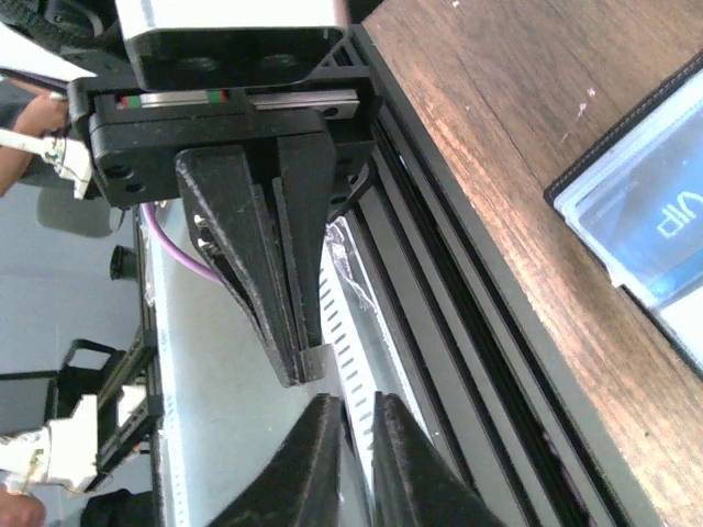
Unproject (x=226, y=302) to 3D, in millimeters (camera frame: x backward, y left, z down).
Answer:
(-526, 150, 48)

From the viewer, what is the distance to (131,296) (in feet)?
10.069

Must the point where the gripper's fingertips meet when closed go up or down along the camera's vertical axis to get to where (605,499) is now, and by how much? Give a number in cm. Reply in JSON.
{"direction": "down", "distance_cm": 8.1}

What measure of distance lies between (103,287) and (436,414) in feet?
10.699

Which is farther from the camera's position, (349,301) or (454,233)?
(349,301)

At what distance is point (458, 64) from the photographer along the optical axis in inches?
12.07

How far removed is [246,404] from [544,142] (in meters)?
0.379

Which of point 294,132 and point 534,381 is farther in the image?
point 534,381

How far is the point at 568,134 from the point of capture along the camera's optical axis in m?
0.241

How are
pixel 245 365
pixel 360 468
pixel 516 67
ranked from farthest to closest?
pixel 245 365 → pixel 360 468 → pixel 516 67

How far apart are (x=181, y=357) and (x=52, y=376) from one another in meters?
1.997

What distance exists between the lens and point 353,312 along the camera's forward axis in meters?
0.351

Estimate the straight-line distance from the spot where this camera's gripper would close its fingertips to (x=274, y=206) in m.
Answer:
0.071

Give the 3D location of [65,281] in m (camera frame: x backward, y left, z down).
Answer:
(-2.882, 1.928, 0.124)

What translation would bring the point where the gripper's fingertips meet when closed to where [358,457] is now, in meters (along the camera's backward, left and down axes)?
(-0.230, -0.006, 0.113)

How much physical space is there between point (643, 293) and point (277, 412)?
32.7 cm

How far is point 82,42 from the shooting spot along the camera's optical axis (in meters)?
0.201

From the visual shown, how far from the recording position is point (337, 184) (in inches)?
7.53

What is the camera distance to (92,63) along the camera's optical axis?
0.222m

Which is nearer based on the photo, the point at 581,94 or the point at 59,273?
the point at 581,94

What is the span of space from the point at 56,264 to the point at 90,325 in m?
0.513

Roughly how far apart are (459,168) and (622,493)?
0.205m

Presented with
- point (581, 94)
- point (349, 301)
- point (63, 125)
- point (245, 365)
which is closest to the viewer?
point (581, 94)

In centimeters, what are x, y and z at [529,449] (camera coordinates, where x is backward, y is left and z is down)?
(-23.5, -10.0, 10.3)

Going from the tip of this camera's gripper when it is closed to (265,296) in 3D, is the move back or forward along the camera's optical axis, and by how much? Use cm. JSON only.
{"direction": "forward", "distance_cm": 3.7}

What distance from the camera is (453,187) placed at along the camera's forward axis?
11.69 inches

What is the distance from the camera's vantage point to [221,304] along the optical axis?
53.5cm
